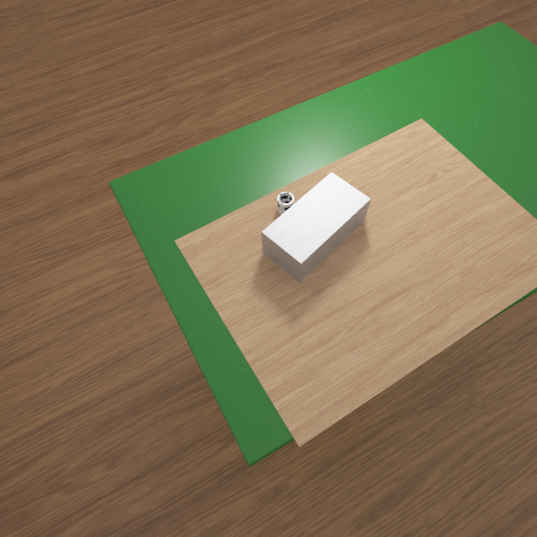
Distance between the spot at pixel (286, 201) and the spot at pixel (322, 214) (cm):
11.5
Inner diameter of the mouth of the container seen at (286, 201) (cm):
2.5
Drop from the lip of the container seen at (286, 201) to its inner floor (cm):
3.2
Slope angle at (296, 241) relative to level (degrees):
0
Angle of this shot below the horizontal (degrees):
61
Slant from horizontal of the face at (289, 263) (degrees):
90
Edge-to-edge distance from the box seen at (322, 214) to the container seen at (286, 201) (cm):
2.1
